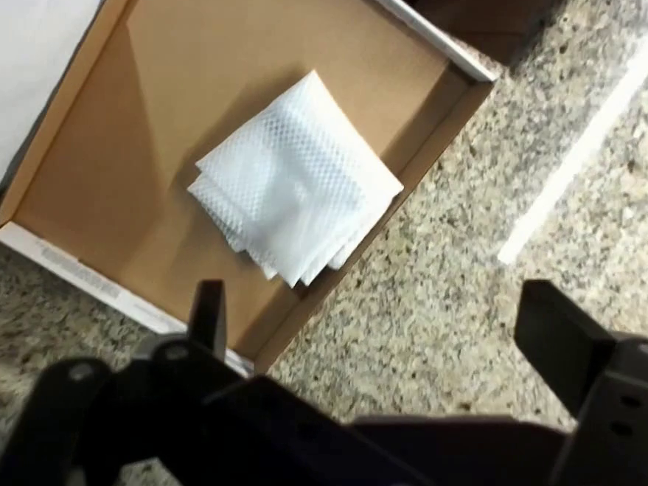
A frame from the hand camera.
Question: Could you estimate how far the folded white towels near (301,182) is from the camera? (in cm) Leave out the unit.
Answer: 52.5

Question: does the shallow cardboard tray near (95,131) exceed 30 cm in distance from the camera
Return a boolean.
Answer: true

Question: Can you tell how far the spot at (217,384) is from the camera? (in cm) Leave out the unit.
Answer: 10.2

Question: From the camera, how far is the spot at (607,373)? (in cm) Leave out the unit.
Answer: 10.6

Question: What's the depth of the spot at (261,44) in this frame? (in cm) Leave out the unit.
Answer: 51.9

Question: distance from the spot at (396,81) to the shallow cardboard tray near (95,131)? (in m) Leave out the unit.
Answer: 0.303

